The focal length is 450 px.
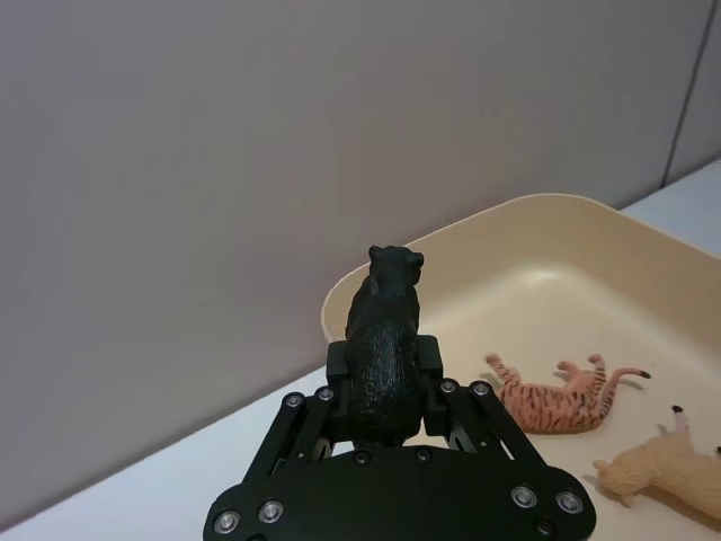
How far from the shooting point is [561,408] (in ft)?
0.897

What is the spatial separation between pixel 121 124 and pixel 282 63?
3.40 inches

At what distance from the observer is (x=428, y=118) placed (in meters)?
0.299

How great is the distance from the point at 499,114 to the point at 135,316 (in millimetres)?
285

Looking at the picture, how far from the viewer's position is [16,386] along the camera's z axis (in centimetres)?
25.2

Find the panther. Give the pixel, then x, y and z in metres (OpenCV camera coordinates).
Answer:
(383, 339), at (0.007, 0.026, 0.151)

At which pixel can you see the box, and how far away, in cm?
[451,239], 34.6 cm

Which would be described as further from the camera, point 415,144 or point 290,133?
point 415,144

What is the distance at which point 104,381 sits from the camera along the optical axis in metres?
0.278

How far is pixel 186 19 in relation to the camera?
203 mm

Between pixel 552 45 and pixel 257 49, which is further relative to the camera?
pixel 552 45

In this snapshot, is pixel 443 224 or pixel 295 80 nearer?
pixel 295 80

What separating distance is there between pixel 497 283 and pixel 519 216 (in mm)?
60

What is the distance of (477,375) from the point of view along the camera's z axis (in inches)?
12.83

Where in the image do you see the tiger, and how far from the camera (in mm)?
(559, 397), 277 mm

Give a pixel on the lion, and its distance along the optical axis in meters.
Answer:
[666,471], 0.232 meters

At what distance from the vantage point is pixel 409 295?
164mm

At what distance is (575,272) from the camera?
1.250 ft

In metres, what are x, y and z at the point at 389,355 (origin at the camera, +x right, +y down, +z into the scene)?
(0.009, 0.031, 0.148)

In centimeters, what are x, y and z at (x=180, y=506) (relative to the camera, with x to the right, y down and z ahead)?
(-12.0, 16.0, 29.0)

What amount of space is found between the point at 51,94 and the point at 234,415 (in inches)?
9.67
